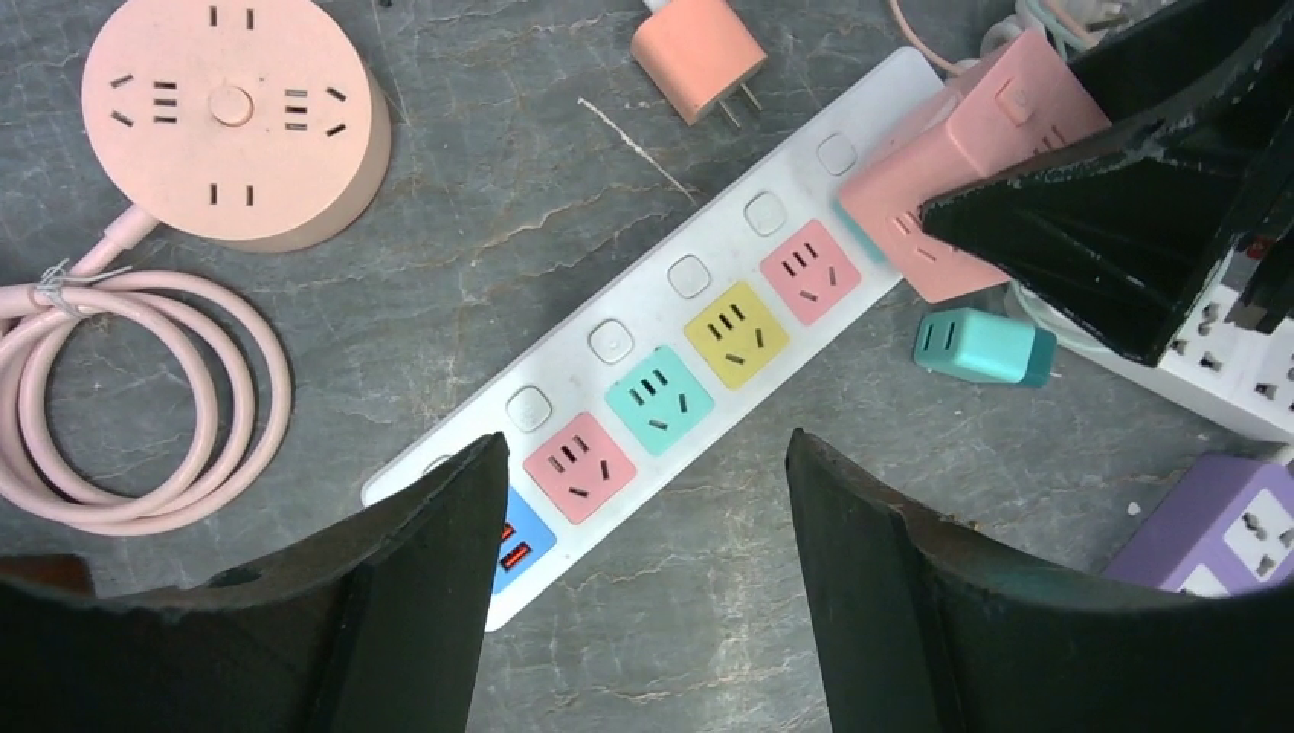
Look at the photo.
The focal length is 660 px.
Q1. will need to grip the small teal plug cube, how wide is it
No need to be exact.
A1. Roughly 30 millimeters

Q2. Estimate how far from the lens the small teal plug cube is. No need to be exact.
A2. Roughly 280 millimeters

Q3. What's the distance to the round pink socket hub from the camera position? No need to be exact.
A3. Roughly 243 millimeters

